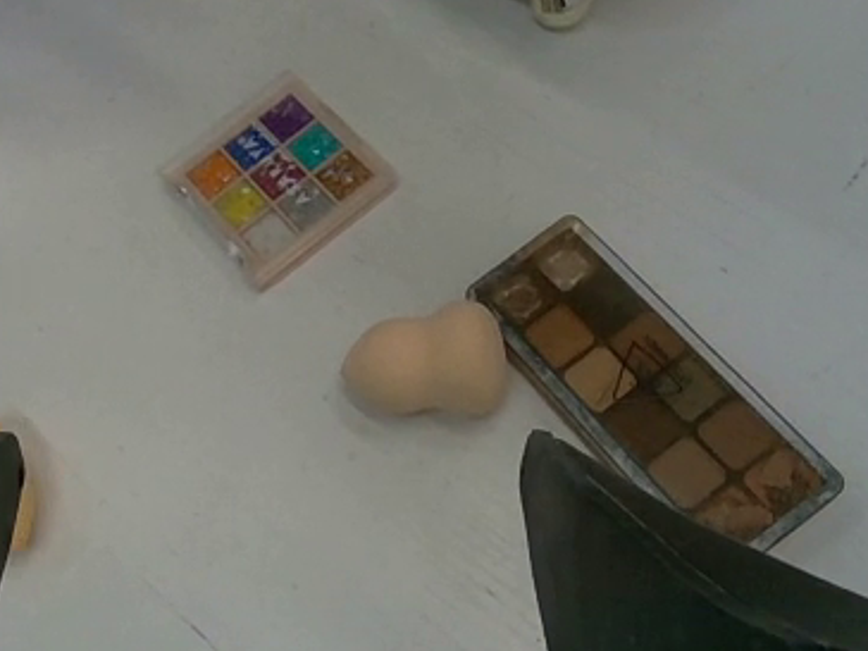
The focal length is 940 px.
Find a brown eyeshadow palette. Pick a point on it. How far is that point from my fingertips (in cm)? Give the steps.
Where the fingertips would meet: at (268, 459), depth ≈ 14.9 cm
Brown eyeshadow palette: at (618, 363), depth ≈ 31.9 cm
Ahead = object depth - fingertip depth = 31.9 - 14.9 = 17.0 cm
Right of the fingertips ≈ 11.2 cm
Down from the fingertips ≈ -1.4 cm
Total distance = √(ahead² + right² + down²) = √(17.0² + 11.2² + (-1.4)²) = 20.4 cm
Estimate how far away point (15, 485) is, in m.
0.150
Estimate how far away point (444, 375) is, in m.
0.305
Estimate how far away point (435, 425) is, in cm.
33.1
